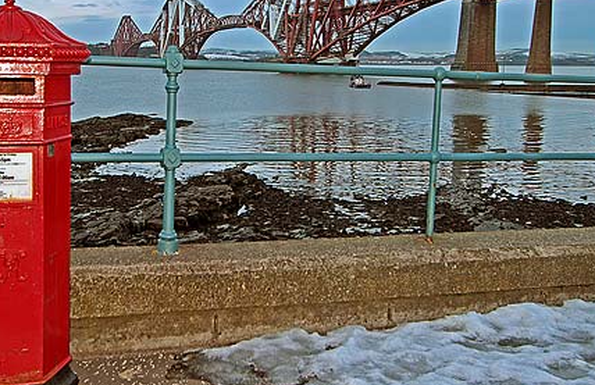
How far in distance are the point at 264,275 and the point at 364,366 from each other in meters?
0.53

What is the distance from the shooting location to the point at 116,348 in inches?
112

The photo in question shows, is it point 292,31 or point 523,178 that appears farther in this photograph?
point 292,31

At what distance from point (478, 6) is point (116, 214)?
61652 millimetres

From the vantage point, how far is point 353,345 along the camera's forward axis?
3028mm

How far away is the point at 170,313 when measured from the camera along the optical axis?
2.90 m

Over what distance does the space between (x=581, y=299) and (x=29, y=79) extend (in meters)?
2.71

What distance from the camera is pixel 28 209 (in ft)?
7.18

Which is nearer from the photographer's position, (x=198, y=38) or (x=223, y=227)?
(x=223, y=227)

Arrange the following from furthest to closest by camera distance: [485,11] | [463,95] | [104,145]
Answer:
[485,11]
[463,95]
[104,145]

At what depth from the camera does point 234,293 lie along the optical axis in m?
2.97

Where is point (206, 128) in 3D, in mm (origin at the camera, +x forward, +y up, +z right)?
(18900, 1663, -2371)

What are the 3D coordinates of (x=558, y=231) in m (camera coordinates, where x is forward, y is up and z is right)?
(3.68, -0.19, 1.27)

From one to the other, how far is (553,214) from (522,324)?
4271 millimetres

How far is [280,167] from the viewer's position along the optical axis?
32.9ft

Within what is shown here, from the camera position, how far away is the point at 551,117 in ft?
75.9

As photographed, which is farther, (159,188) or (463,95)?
(463,95)

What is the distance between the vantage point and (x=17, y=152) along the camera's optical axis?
2129 millimetres

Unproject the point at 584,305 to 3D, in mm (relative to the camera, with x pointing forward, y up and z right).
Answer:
(3518, -521, 1331)

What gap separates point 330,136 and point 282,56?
53209 mm

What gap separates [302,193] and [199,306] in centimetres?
529

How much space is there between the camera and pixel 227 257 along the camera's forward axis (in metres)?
3.00

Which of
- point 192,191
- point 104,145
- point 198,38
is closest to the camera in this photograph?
point 192,191
